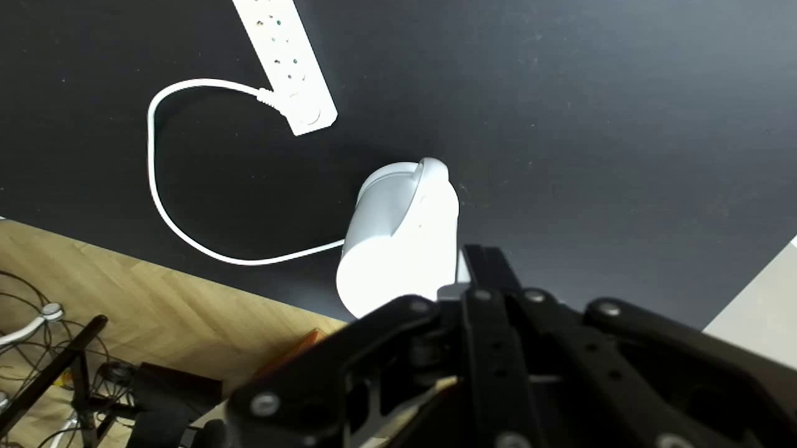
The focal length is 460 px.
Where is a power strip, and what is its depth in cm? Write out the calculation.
Location: (291, 81)
Endpoints: (264, 70), (311, 49)
Size in the image = sqrt((311 - 264)^2 + (70 - 49)^2) = 51 px
True size ≈ 6.0 cm
Depth = focal length * true size / size in the image = 460 * 6.0 / 51 = 54.1 cm
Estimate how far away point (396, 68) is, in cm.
52.4
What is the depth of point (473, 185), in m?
0.60
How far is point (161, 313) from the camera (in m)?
1.76
